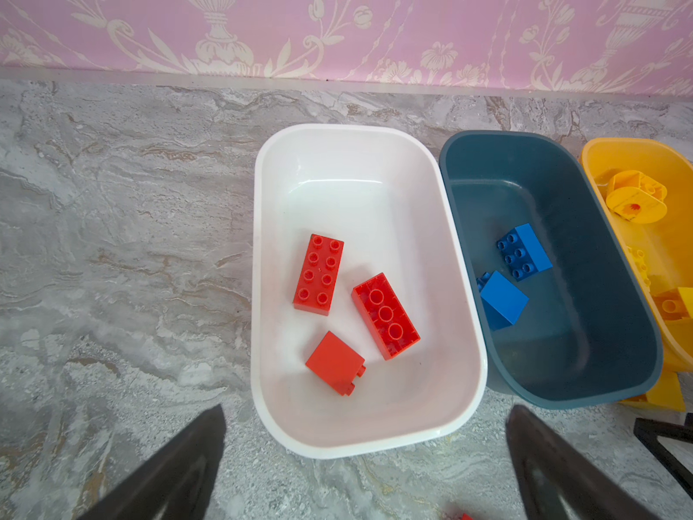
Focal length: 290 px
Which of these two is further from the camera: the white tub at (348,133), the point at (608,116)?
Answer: the point at (608,116)
